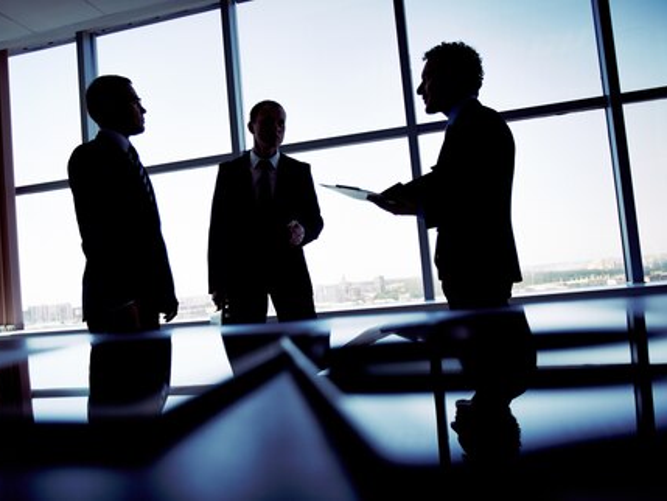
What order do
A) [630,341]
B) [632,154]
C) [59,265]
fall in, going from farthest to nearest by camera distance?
[59,265] → [632,154] → [630,341]

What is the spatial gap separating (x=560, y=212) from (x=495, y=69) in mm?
1276

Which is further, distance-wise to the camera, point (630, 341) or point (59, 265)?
point (59, 265)

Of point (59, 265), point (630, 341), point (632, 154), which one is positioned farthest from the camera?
point (59, 265)

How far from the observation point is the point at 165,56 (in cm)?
483

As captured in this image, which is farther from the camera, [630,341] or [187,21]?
[187,21]

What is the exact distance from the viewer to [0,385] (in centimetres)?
34

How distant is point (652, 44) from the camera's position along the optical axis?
4175 mm

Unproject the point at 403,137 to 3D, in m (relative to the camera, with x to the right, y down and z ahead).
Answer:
(0.58, -0.95, 4.35)

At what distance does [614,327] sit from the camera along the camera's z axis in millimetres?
500

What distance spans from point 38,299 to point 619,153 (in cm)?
551

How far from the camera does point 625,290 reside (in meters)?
3.85

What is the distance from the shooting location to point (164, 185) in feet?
15.5

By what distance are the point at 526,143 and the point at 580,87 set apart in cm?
60

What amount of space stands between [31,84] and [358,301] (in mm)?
4048

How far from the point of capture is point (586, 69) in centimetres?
423

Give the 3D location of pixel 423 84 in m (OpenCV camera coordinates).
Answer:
(0.34, -0.63, 1.97)

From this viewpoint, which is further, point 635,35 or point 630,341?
point 635,35

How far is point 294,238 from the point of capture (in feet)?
6.68

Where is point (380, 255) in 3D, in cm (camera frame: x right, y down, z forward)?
(39, 5, 441)

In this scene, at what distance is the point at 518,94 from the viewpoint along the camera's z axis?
424cm

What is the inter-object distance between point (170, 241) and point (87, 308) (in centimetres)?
319

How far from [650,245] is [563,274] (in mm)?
671
